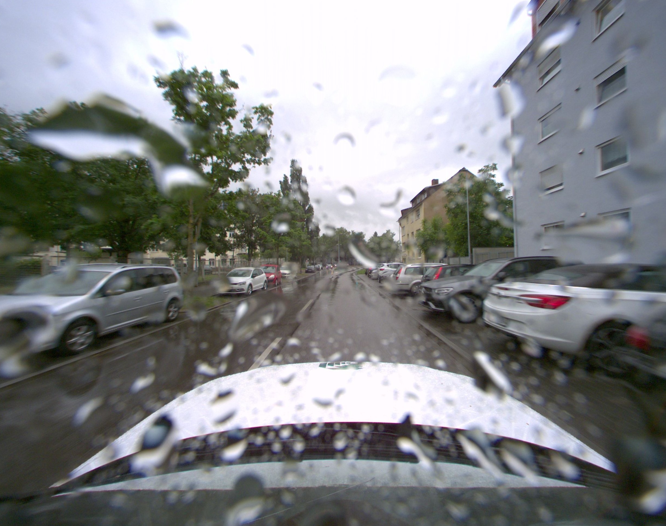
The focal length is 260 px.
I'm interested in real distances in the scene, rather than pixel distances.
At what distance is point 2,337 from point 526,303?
8057 millimetres

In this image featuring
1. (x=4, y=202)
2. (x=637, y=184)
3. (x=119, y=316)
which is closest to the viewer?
(x=119, y=316)

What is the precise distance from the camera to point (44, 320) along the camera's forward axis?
4.43 metres

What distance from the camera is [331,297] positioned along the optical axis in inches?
457

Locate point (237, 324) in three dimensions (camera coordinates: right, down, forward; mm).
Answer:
(-4714, 3024, 13138)

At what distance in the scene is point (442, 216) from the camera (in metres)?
32.7

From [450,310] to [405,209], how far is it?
4210cm

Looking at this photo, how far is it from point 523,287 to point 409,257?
122 feet

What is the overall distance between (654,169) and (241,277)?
1685cm

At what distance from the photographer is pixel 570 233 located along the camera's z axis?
11.9 metres

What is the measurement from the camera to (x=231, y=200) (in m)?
13.2

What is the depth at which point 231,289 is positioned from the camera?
13367 millimetres

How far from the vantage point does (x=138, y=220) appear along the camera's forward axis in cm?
1686

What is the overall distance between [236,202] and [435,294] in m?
12.6

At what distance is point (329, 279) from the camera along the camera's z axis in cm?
2494

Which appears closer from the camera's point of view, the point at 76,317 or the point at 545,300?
the point at 545,300

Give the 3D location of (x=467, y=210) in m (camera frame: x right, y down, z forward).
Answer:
(10.86, -4.18, 21.16)

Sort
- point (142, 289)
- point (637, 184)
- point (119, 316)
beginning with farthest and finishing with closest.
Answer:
point (637, 184), point (142, 289), point (119, 316)

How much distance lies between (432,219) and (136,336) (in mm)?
29319

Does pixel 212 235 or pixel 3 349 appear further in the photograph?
pixel 212 235

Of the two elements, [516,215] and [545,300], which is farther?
[516,215]

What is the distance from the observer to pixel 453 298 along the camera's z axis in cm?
602

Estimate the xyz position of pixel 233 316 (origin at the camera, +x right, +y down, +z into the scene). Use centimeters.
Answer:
(-497, 265, 1330)
